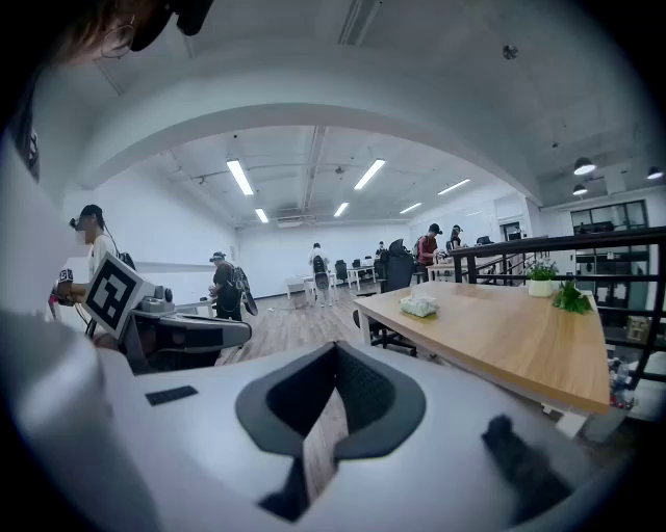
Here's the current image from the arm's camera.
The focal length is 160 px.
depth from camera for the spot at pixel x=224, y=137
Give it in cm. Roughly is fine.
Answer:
188 cm
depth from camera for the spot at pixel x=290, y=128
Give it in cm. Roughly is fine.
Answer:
213 cm
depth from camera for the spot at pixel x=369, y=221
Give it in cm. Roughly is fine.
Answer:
619 cm
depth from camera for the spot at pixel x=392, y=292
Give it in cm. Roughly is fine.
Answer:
118 cm
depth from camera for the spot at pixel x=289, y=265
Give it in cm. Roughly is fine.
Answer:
575 cm
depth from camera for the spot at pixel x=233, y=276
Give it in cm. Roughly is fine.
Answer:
225 cm
